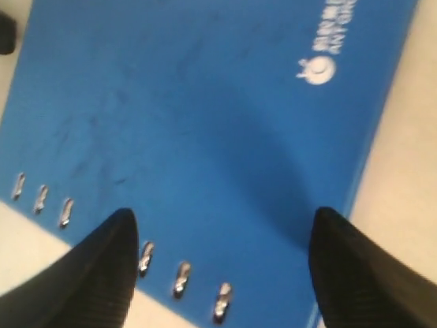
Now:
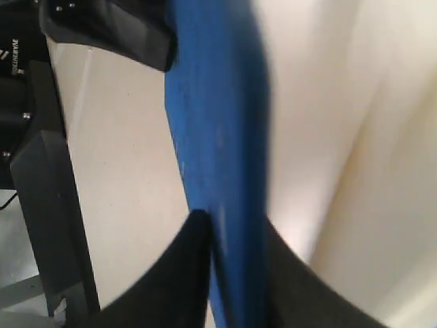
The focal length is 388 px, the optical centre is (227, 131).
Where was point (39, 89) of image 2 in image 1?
out of view
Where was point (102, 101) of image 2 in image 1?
out of view
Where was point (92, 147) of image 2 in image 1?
out of view
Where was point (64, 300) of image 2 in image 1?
out of view
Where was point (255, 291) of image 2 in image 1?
on the gripper
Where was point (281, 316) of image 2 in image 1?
on the gripper
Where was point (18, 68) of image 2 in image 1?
out of view
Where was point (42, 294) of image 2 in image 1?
out of view
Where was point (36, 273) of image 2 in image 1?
out of view
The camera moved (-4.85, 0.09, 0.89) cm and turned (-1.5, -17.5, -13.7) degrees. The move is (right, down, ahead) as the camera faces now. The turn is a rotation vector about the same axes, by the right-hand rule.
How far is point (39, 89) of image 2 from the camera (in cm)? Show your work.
In image 1: out of view, so can't triangulate
Depth by eye ~ 45.9 cm
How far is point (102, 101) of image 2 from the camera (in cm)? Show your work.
In image 1: out of view, so can't triangulate
Depth by eye ~ 39.3 cm
